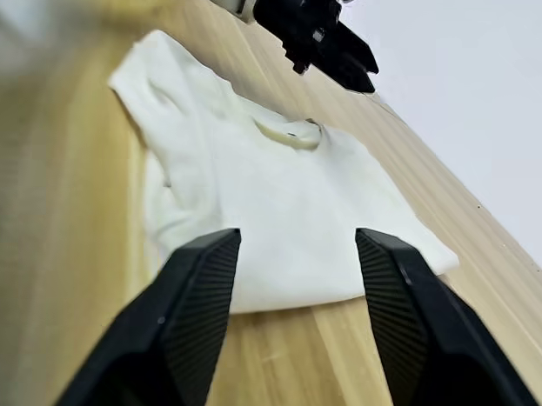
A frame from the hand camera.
If I'm looking through this camera, how far away is the spot at pixel [440, 171]? Answer: 614 millimeters
What is the distance between the spot at pixel [357, 175] and the spot at pixel [440, 171], measured point to point? Answer: 398 millimeters
From the camera, how far is the spot at pixel [483, 334]? Answer: 56 millimeters
In the actual world, the spot at pixel [410, 226] is how far from the spot at pixel [454, 68]? Answer: 583 millimeters
